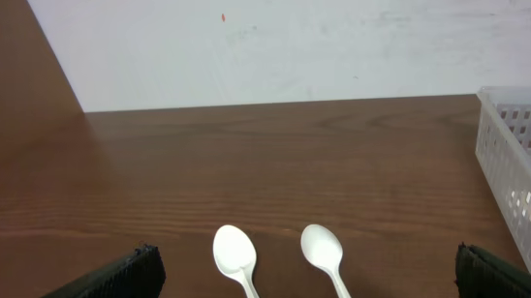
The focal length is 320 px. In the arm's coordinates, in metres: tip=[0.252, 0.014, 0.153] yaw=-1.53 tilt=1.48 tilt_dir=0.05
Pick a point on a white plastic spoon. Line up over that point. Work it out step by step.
White plastic spoon: pixel (233, 247)
Where the gripper would land: below the picture
Gap right in the picture ~ -0.080 m
Gap up in the picture ~ 0.146 m
Picture right, in the arm's axes = (cos(yaw), sin(yaw)) = (cos(-1.53), sin(-1.53)) = (0.041, -0.999)
Picture up, in the arm's axes = (-sin(yaw), cos(yaw)) = (0.999, 0.041)
Move = gap right * picture right + gap up * picture up = -0.080 * (0.041, -0.999) + 0.146 * (0.999, 0.041) = (0.143, 0.086) m
Goal = tip + move = (0.252, 0.014) + (0.143, 0.086) = (0.395, 0.100) m
Length of the move = sqrt(0.143**2 + 0.086**2) = 0.167 m
Already lined up (within 0.02 m)? 0.167 >= 0.02, so no
